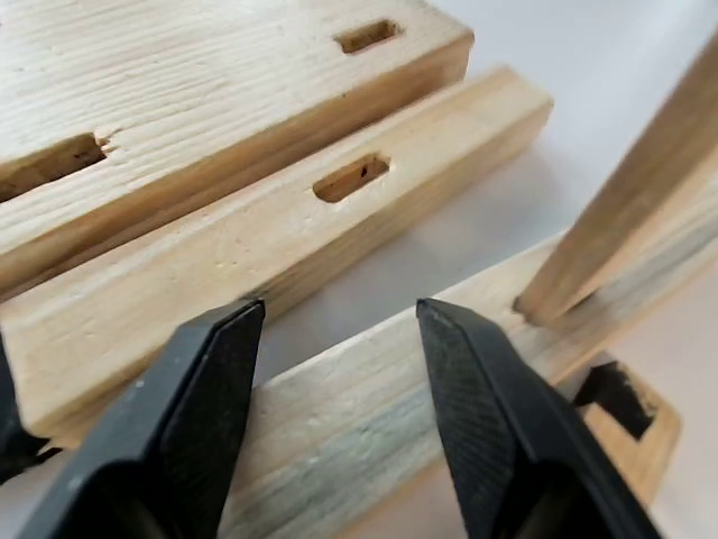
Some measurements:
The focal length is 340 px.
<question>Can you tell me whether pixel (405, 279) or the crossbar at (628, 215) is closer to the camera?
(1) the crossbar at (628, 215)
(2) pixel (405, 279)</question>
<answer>1</answer>
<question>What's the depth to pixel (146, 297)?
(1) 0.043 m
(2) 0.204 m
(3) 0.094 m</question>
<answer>3</answer>
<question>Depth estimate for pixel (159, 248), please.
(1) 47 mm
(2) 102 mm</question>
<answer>2</answer>
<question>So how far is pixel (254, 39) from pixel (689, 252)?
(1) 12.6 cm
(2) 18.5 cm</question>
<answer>2</answer>
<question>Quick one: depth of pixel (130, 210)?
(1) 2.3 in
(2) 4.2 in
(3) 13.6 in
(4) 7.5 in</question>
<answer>2</answer>
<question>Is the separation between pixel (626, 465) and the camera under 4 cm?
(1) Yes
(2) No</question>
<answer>2</answer>
